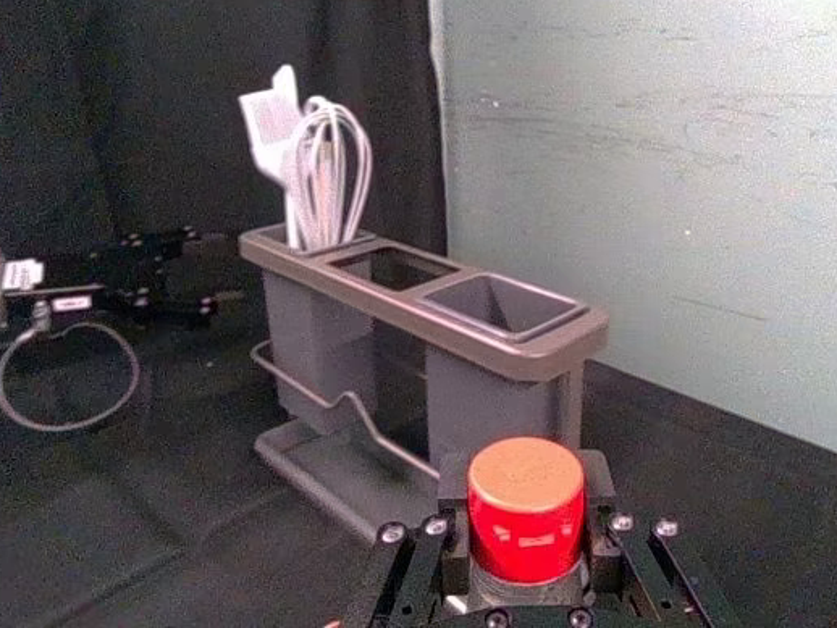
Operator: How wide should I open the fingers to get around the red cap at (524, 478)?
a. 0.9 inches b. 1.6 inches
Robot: a. 0.9 inches
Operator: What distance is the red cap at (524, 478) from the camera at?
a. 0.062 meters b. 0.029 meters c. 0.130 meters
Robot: c. 0.130 meters
